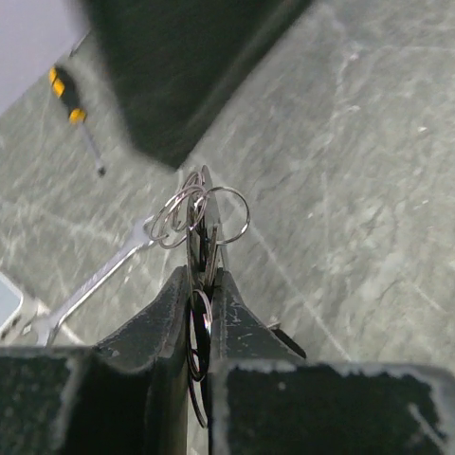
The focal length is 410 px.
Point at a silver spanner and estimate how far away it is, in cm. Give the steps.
Position in the image: (47, 322)
Edge pixels: (37, 336), (147, 227)
Size in pixels = √((147 - 37)² + (336 - 227)²) = 155 px
True size ≈ 14.3 cm
Depth = focal length · true size / size in pixels = 410 · 14.3 / 155 = 37.8 cm
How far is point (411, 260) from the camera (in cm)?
32.5
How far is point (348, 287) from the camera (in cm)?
32.8
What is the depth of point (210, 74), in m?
0.074
